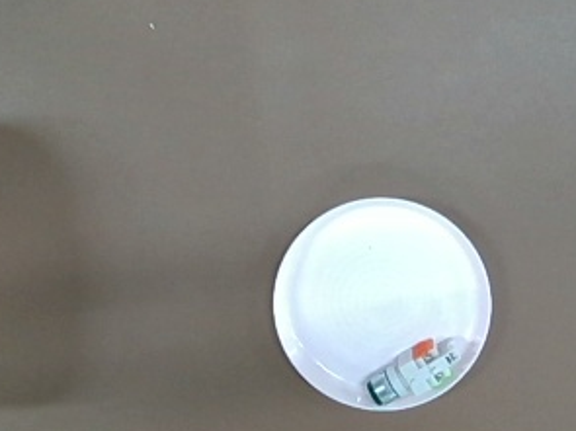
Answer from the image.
Q: i need the depth for point (88, 153)
A: 26.6 in
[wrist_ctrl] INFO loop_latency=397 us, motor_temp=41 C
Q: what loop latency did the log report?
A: 397 us
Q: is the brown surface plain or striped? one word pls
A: Plain
Q: What's the range from the camera to point (245, 361)?
A: 26.6 in
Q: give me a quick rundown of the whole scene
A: A round white plate sits on a plain brown-grey surface, toward the lower right. A small white object with an orange part and a shiny metallic end lies near the plate's bottom edge. The rest of the surface is mostly bare, with a dark shadow at the left.
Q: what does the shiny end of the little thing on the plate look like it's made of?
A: It looks like metal.
